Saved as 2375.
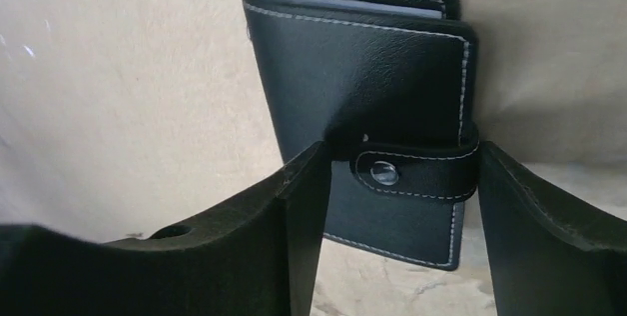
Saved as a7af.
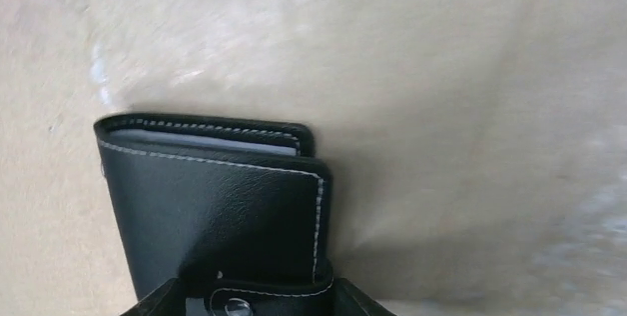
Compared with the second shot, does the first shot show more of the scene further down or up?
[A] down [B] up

[A]

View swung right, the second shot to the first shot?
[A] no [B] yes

[A]

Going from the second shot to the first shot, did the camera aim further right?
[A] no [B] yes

[A]

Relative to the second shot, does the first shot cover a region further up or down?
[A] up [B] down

[B]

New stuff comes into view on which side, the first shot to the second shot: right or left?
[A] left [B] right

[B]

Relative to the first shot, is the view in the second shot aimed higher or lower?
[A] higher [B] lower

[A]

